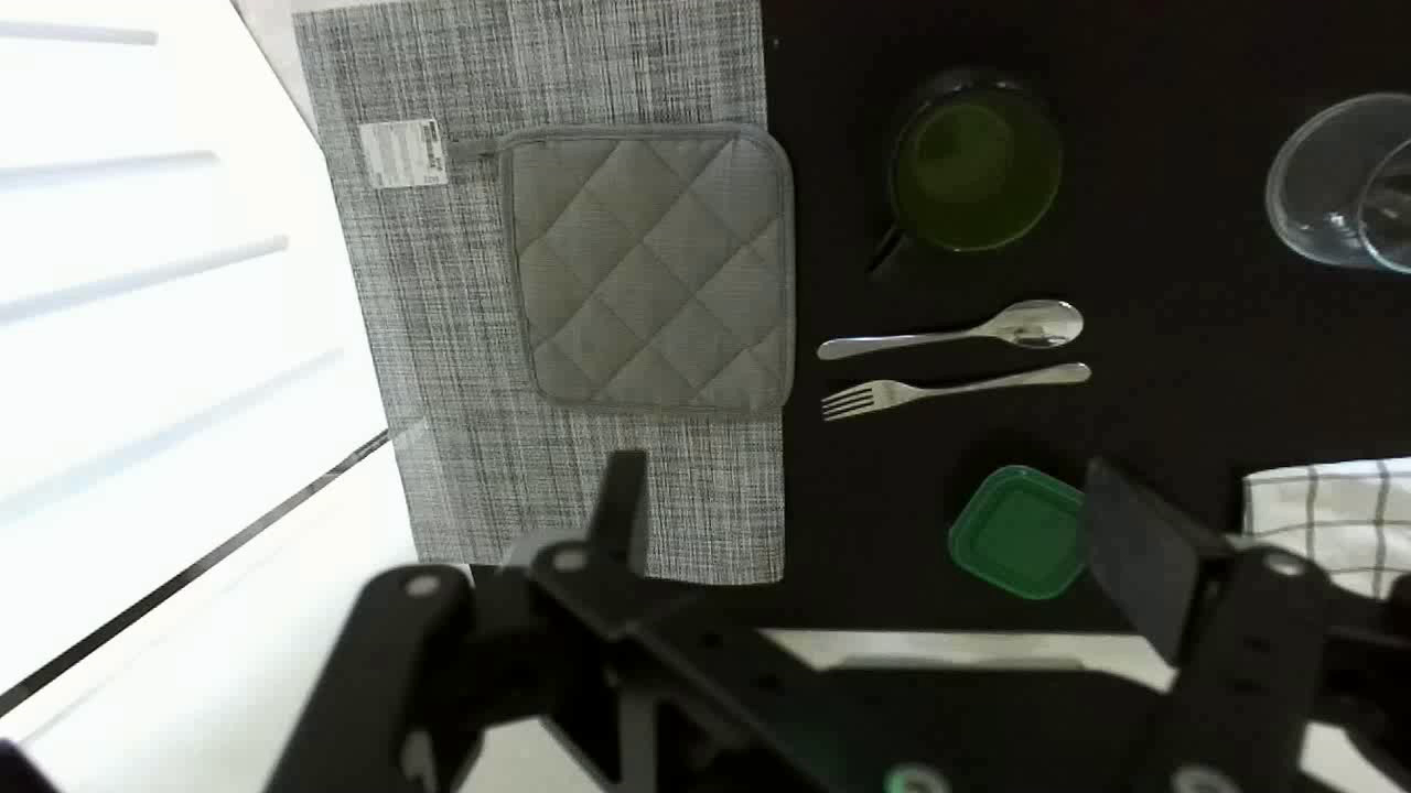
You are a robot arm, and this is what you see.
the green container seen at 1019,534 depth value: 56.4 cm
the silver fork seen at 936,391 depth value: 56.8 cm
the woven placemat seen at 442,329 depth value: 62.5 cm
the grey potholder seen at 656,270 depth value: 57.6 cm
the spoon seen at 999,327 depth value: 53.7 cm
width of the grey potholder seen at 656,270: 20.4 cm
